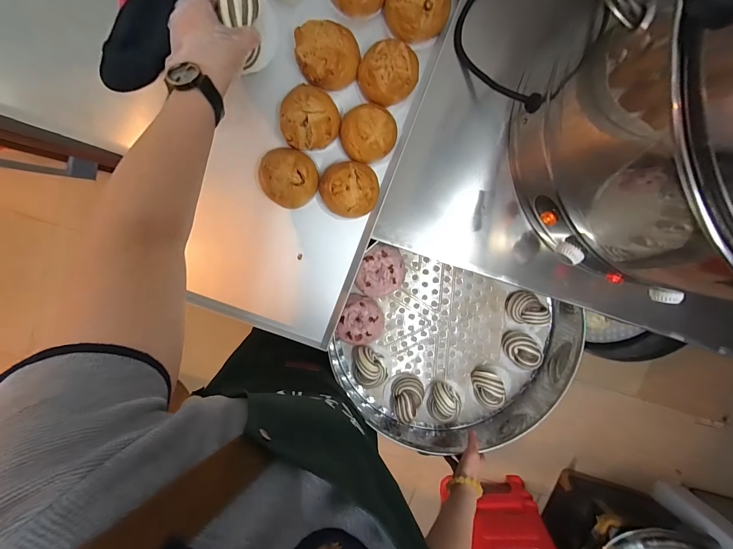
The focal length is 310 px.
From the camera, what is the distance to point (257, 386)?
0.572 m

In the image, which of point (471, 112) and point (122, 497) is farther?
point (471, 112)

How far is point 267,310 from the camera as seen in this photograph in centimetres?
56.5

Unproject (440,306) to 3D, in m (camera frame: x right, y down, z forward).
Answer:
(0.170, 0.073, 0.722)

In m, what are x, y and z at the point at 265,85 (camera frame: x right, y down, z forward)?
(-0.159, -0.296, 0.491)

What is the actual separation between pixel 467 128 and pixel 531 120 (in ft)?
1.186

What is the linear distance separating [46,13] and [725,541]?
7.733 ft

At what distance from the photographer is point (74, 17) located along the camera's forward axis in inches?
19.22

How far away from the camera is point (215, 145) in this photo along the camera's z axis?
0.493 m

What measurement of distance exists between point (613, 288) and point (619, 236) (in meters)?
0.137

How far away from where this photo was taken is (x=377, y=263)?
0.659 metres

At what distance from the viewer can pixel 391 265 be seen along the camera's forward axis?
65.9cm

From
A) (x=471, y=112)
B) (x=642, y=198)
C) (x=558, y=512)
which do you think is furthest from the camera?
(x=558, y=512)

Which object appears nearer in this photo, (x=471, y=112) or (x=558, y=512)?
(x=471, y=112)

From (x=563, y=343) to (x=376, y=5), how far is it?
2.381ft

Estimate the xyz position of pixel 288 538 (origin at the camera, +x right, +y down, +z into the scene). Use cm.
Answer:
(-5.0, 16.8, 20.0)

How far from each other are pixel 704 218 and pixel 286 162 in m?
0.457

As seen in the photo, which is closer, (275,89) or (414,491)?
(275,89)

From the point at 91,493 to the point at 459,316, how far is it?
0.669 metres

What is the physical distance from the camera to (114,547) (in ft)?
0.472

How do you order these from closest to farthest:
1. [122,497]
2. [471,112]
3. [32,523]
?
[32,523]
[122,497]
[471,112]

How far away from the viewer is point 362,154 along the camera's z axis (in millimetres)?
472

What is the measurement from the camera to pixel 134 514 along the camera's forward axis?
157 mm
